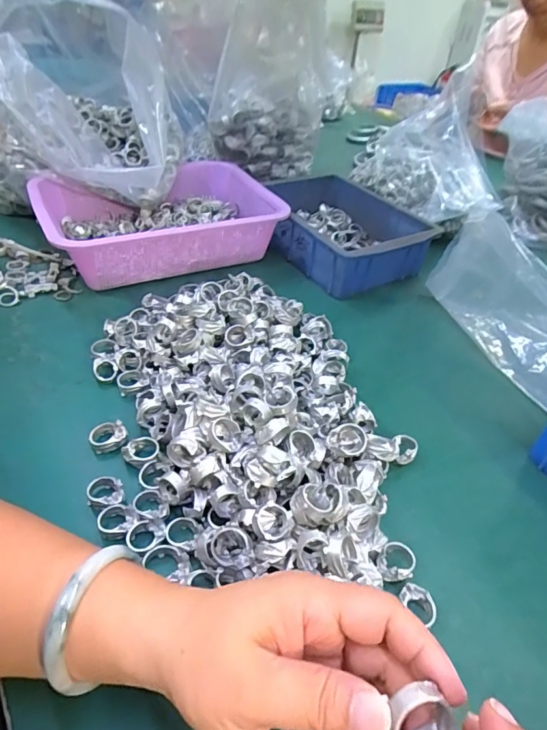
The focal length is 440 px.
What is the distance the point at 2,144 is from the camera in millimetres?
597

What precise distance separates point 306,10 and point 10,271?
0.644 meters

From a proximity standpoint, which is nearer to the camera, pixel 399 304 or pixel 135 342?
pixel 135 342

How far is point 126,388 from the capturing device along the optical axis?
41.9cm

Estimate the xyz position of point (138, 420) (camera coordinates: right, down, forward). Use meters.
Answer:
(-0.118, 0.049, 0.389)

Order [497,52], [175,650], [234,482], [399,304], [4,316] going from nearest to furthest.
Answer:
[175,650], [234,482], [4,316], [399,304], [497,52]

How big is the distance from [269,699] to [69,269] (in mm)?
541

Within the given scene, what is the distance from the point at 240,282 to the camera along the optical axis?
0.550 metres

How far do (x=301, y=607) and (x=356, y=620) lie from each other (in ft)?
0.077

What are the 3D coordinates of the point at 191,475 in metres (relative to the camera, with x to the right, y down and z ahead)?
(-0.060, 0.081, 0.327)

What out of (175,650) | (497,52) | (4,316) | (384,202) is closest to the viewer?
(175,650)

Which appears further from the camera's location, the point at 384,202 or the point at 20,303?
the point at 384,202

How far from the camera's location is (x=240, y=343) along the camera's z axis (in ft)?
1.459

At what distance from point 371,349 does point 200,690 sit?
387mm

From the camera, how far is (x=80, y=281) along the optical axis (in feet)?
1.832

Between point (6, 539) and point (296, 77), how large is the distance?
0.741 m

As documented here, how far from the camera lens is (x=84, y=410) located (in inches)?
15.71

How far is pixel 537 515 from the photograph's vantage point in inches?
14.30

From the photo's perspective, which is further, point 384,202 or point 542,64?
point 542,64

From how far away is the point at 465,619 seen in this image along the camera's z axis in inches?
11.78

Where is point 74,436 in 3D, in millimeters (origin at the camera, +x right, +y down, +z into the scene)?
(-169, 61, 378)

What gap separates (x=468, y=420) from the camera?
1.454 ft

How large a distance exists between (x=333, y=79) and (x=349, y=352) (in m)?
0.992
